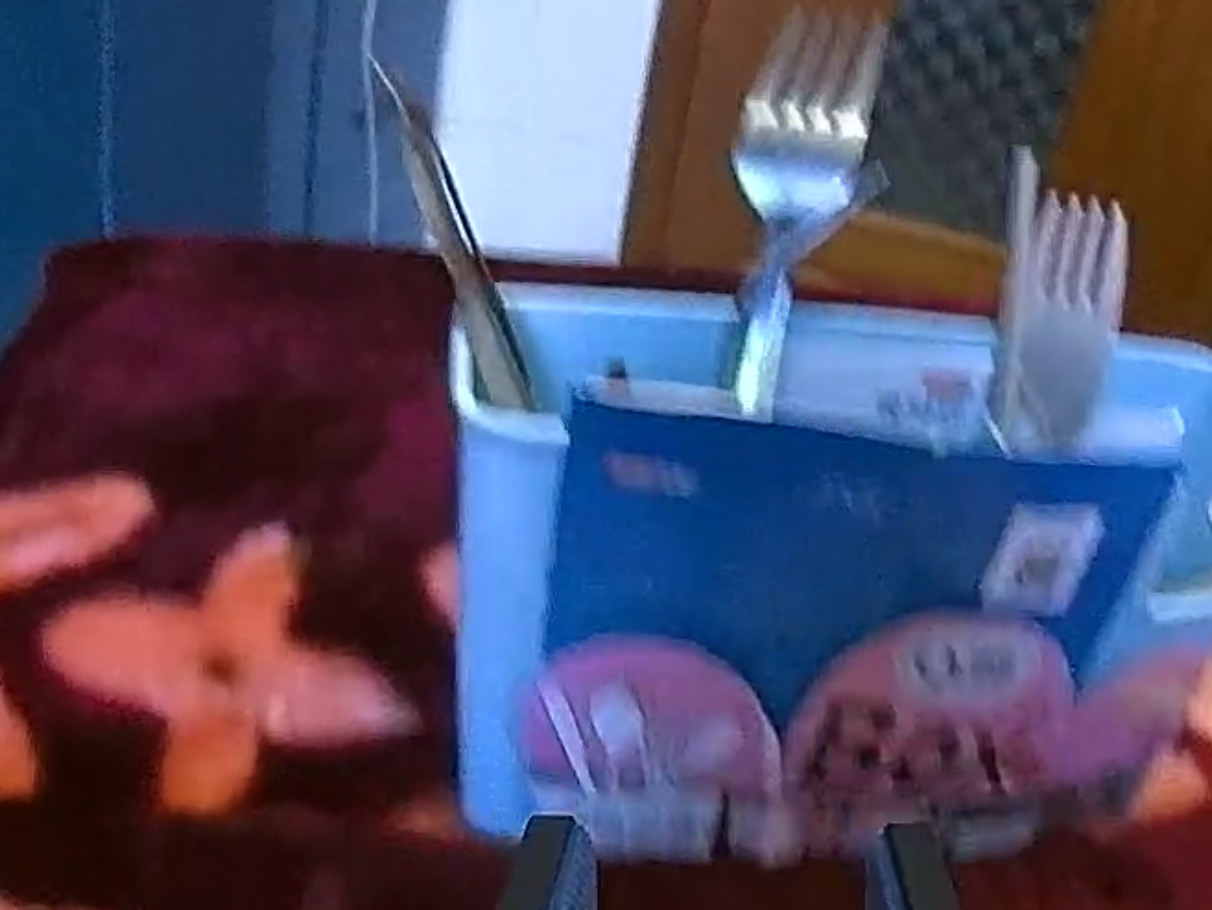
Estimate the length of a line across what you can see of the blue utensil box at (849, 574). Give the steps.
Actual size ≈ 12.7 cm
Edge pixels: (840, 848), (859, 306)
Size in the image = √((859 - 840)² + (848 - 306)²) = 542 px
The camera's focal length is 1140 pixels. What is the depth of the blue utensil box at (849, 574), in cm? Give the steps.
Distance = focal length · actual size / size in the image = 1140 · 12.7 / 542 = 26.7 cm
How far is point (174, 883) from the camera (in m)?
0.221
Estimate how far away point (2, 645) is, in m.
0.265
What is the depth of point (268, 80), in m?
0.990
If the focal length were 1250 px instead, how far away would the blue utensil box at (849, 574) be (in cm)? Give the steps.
Distance = focal length · actual size / size in the image = 1250 · 12.7 / 542 = 29.3 cm
